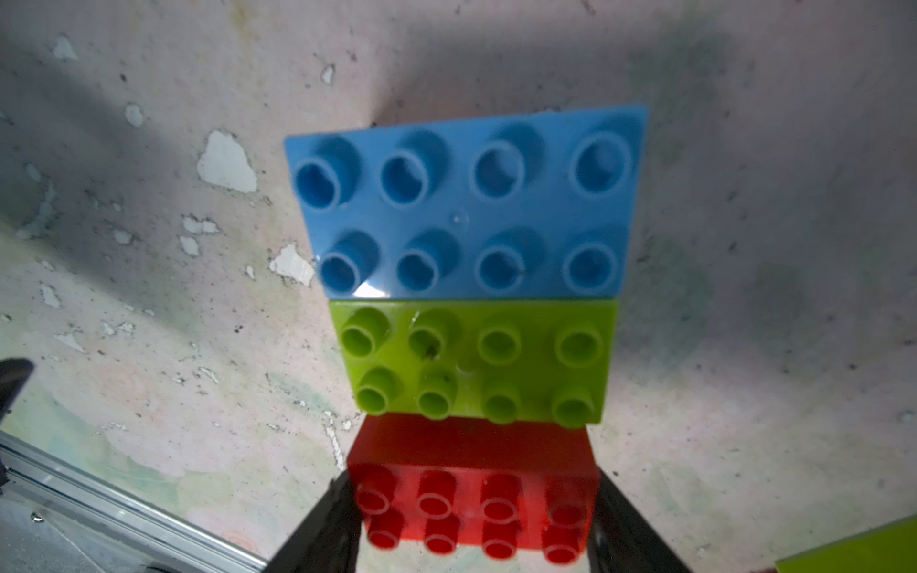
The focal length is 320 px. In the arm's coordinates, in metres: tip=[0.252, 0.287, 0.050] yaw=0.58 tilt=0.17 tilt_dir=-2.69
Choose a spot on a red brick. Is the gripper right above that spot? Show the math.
Red brick: at (474, 501)
Where the gripper would land: (465, 479)
Offset right in the image ~ 0.004 m
Offset up in the image ~ 0.007 m (as if seen from straight overhead; perspective puts the point's pixel below the landing spot)
Image right, in the arm's axes = (cos(yaw), sin(yaw)) = (cos(0.58), sin(0.58)) = (0.836, 0.548)
Image up, in the arm's axes = (-sin(yaw), cos(yaw)) = (-0.548, 0.836)
Move = offset right * image right + offset up * image up = 0.004 * (0.836, 0.548) + 0.007 * (-0.548, 0.836) = (0.000, 0.008) m
Goal = tip + move = (0.252, 0.287) + (0.000, 0.008) = (0.252, 0.295) m
Distance to move = sqrt(0.000**2 + 0.008**2) = 0.008 m
Lined up (within 0.02 m)? 0.008 < 0.02, so yes
